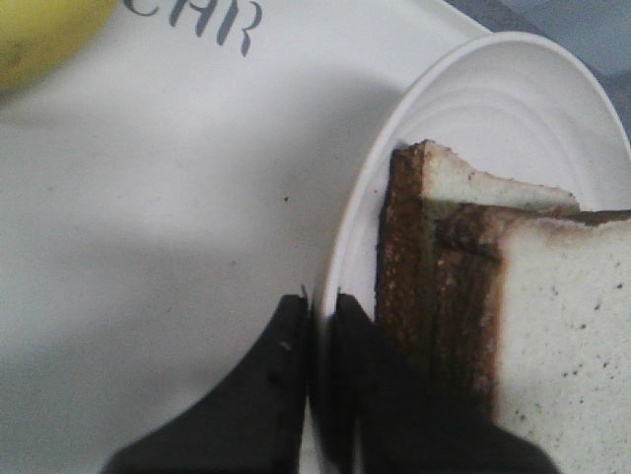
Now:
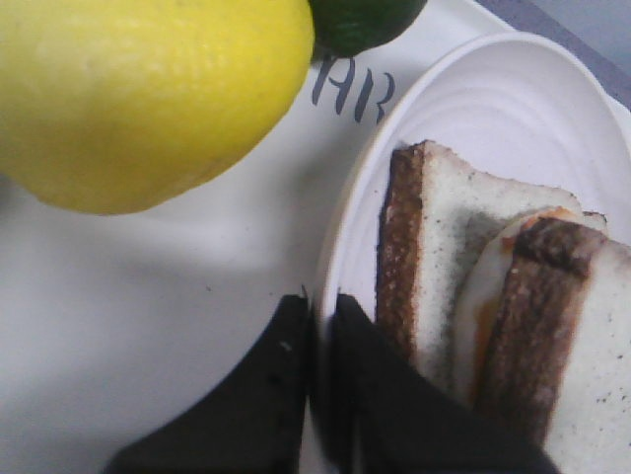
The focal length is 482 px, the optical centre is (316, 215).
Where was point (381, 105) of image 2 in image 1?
[246, 30]
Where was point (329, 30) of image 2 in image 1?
out of view
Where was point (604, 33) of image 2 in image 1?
out of view
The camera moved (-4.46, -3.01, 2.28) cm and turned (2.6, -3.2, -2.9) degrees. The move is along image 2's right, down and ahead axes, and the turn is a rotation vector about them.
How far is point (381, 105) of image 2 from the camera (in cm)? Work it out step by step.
Same point in image 1: (246, 30)
Lens distortion: small
Without the rotation = (246, 30) rotated by (-2.6, 3.2, 2.9) degrees = (283, 53)
Disparity in x = 283 − 381 = -98 px
Pixels from centre = 283 − 316 = -33 px
Depth = (focal length × move right − pixels from centre × move ahead) / disparity = (482 × (-4.46) − (-33) × 2.28) / (-98) = (-2149.72 − (-75.24)) / (-98) = -2074.48 / (-98) = 21.2 cm
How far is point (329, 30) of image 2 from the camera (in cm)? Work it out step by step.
Same point in image 1: out of view, so can't triangulate
Estimated depth ≈ 16.4 cm
